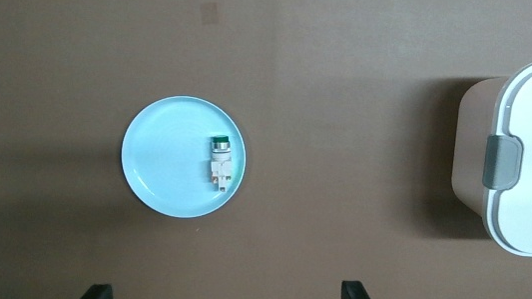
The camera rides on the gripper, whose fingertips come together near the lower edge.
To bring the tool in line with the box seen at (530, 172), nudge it right.
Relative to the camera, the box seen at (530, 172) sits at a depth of 0.452 m.
